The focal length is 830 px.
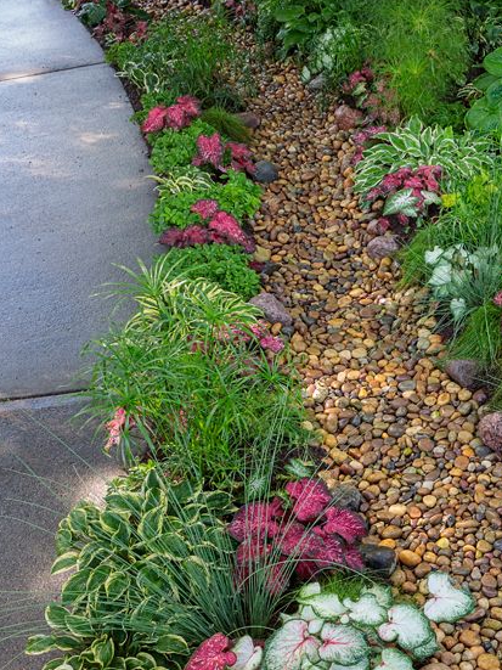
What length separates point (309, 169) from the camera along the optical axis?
174 inches

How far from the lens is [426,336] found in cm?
327

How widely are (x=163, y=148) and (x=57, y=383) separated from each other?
1.59m

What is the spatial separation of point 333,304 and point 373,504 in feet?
3.61

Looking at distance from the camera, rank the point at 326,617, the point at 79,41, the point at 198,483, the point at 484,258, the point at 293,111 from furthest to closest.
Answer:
the point at 79,41 → the point at 293,111 → the point at 484,258 → the point at 198,483 → the point at 326,617

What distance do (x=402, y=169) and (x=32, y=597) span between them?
241cm

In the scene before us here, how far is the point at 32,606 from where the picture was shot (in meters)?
2.30

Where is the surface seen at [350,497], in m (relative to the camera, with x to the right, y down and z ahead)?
(0.32, 0.51, 2.63)

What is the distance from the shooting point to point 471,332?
10.0 feet

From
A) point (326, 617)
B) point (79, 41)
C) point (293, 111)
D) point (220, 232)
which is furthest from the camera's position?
point (79, 41)

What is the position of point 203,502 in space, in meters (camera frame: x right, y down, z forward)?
(-0.13, 0.48, 2.38)

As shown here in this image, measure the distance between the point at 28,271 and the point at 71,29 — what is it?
3.24 m

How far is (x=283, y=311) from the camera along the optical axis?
3.42m

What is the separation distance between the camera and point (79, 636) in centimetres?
219

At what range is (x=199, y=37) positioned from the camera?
5163 mm

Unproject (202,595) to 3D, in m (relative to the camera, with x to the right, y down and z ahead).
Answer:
(-0.13, 0.67, 2.17)

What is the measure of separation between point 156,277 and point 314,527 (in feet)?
3.56

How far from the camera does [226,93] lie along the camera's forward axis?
482 cm

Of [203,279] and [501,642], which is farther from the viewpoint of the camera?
[203,279]

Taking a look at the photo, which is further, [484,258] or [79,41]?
[79,41]

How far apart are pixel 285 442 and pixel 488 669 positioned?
0.98 metres

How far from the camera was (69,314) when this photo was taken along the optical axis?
3652 mm

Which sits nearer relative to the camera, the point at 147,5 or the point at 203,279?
the point at 203,279
